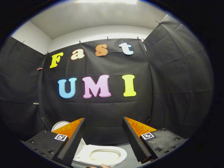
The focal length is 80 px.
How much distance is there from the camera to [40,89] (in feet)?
3.068

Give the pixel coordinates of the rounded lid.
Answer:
(60, 125)

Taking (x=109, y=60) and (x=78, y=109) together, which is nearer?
(x=78, y=109)

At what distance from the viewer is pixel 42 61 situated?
109.9cm

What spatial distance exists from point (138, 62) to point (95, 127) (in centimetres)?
110.5

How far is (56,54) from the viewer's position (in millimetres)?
1108

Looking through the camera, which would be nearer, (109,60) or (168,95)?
(168,95)

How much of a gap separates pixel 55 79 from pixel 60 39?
146.5cm

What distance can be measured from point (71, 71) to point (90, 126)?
35.61 inches

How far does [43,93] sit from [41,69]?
1.960ft

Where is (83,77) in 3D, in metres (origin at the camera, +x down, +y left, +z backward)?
(-0.098, 0.358, -0.940)

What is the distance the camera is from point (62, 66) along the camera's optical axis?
1017 millimetres

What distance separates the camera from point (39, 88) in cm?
92.6

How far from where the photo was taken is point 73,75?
96.0 centimetres

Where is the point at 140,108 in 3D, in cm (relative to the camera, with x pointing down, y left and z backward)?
(31.9, -33.8, -82.9)

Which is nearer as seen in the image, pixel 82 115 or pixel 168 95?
pixel 168 95

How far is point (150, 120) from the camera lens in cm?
81.2

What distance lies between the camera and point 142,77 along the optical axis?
903 mm
